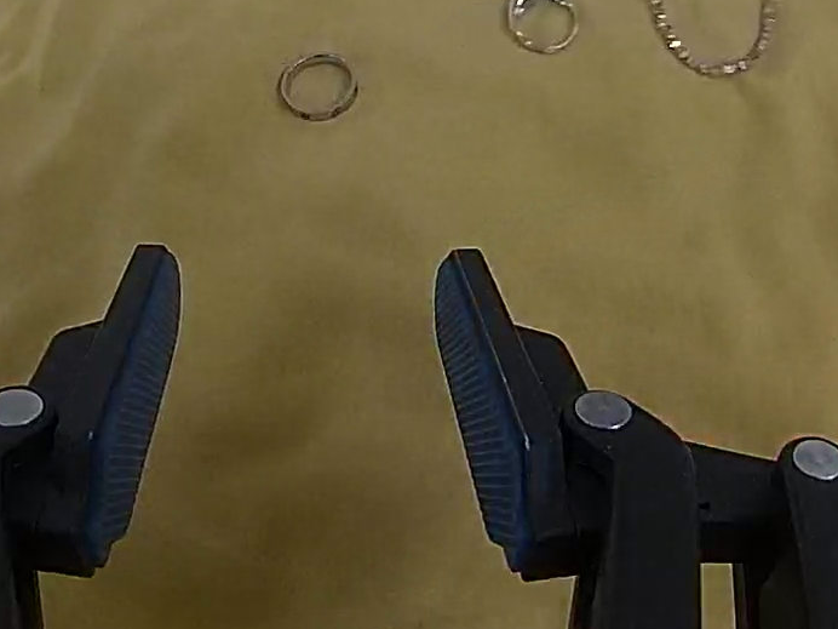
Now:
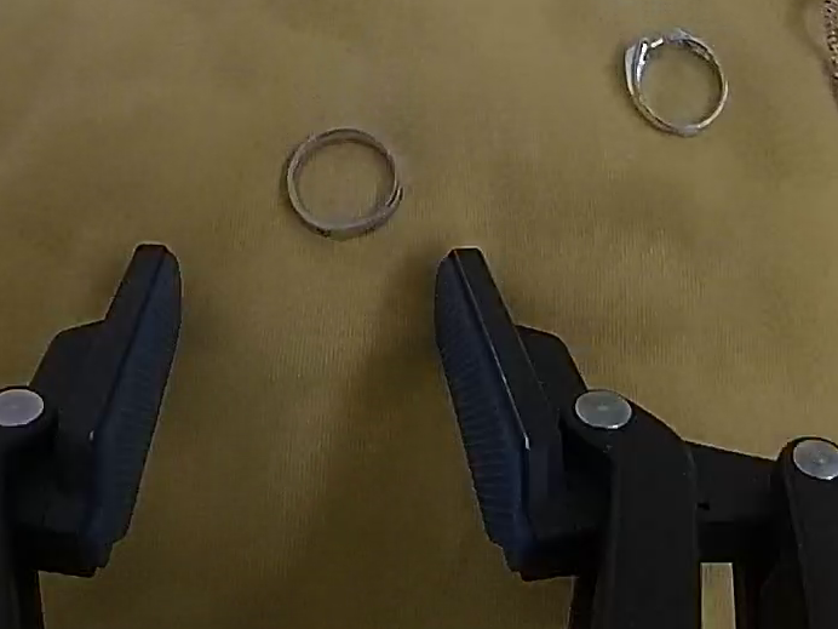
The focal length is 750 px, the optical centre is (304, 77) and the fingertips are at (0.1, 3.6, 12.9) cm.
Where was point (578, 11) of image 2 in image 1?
out of view
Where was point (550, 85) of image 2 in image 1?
[456, 25]
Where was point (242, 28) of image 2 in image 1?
[239, 4]
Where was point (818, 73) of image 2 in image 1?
[645, 14]
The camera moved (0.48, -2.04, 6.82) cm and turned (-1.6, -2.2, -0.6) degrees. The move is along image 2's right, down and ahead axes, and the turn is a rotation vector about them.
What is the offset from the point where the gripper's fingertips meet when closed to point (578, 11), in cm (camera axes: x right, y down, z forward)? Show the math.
Match in image 1: out of view, so can't triangulate
Depth by eye ≈ 13.7 cm
Right of the camera ≈ 5.3 cm
Down from the camera ≈ -1.3 cm
Offset = (right, down, depth) - fingertips = (5.3, -1.3, 13.7) - (0.1, 3.6, 12.9) = (5.2, -4.9, 0.8) cm
Would the fingertips close on that exact spot? no
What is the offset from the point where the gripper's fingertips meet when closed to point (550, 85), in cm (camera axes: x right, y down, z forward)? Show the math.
Match in image 1: (456, 25)
Lens distortion: small
Without the rotation = (456, 25) rotated by (1.6, 2.2, 0.6) degrees = (487, 5)
Disparity in y = 5 - 85 = -80 px
Pixels from centre = 5 - 77 = -72 px
Depth = (focal length × move down - pixels from centre × move ahead) / disparity = (750 × (-2.04) - (-72) × 6.82) / (-80) = (-1530 - (-491.04)) / (-80) = -1038.96 / (-80) = 13.0 cm
Right of the camera = (x - centre x) × depth / focal length = (550 - 304) × 13.0 / 750 = 4.3 cm
Down from the camera = (y - centre y) × depth / focal length = (85 - 77) × 13.0 / 750 = 0.1 cm
Offset = (right, down, depth) - fingertips = (4.3, 0.1, 13.0) - (0.1, 3.6, 12.9) = (4.2, -3.5, 0.1) cm
Would the fingertips close on that exact spot? no
